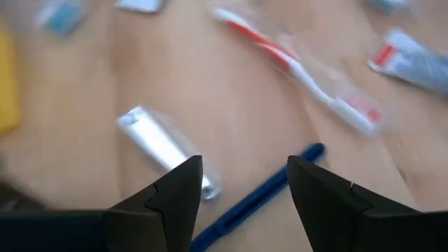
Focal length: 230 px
If the picture were mirrored vertically, on which side of the blue razor at (262, 201) would the silver nail clipper at (162, 145) show up, right or left?
Left
After mirroring the image left-to-right, would the silver nail clipper at (162, 145) sit to the left or right of the blue razor at (262, 201)?
Right
